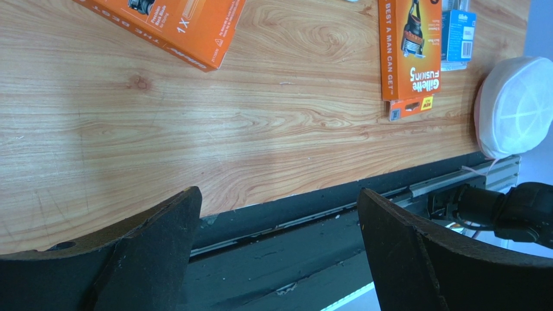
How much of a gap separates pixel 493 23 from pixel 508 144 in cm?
22.5

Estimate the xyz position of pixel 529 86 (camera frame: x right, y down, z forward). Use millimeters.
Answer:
(395, -114, 440)

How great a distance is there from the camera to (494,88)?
0.45 metres

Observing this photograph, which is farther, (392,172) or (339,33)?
(392,172)

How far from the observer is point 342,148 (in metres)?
0.34

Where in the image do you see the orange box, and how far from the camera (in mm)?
(175, 26), 192 mm

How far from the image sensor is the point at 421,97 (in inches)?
15.06

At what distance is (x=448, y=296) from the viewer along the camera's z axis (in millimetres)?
69

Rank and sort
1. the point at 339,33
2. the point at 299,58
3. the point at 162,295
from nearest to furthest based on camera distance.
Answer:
1. the point at 162,295
2. the point at 299,58
3. the point at 339,33

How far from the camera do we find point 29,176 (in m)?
0.18

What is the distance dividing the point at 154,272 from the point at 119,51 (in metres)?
0.17

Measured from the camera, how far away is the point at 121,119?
0.20 meters

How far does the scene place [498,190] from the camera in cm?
62.1

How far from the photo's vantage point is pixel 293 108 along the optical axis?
0.941ft

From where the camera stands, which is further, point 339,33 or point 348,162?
point 348,162

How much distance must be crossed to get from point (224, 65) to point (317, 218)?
0.662 ft

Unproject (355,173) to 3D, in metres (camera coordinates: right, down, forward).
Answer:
(0.095, 0.019, 0.354)

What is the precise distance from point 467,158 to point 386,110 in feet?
0.92
